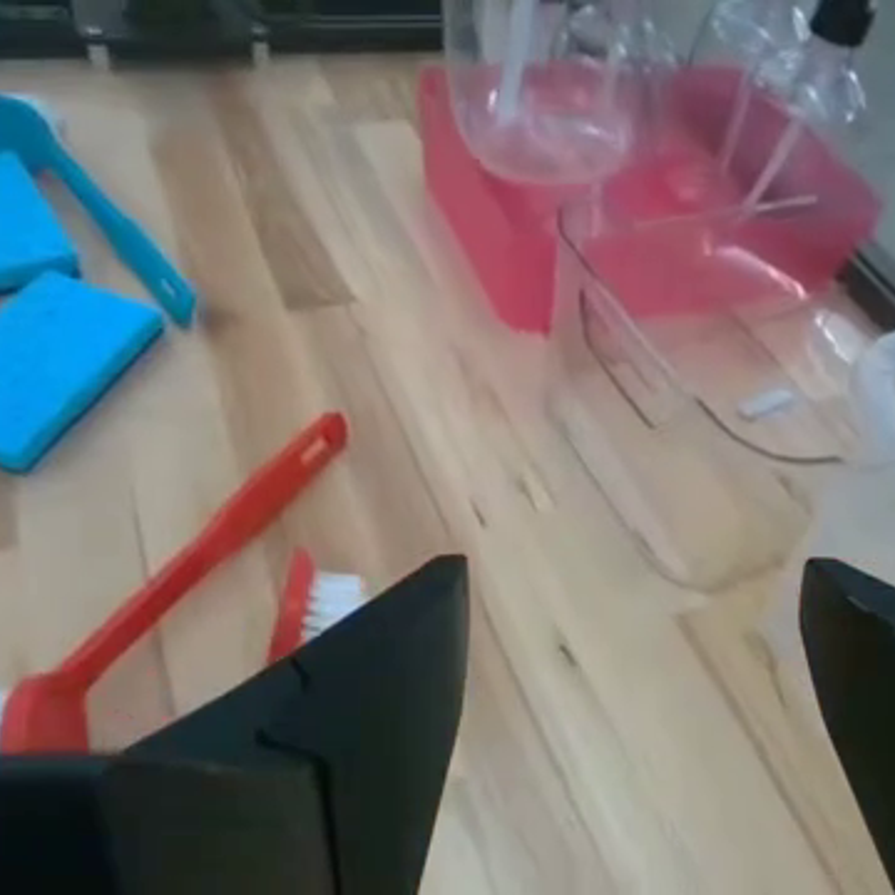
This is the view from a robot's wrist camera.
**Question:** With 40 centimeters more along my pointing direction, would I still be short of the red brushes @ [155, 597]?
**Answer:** no

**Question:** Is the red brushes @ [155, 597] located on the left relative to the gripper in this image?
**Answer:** yes

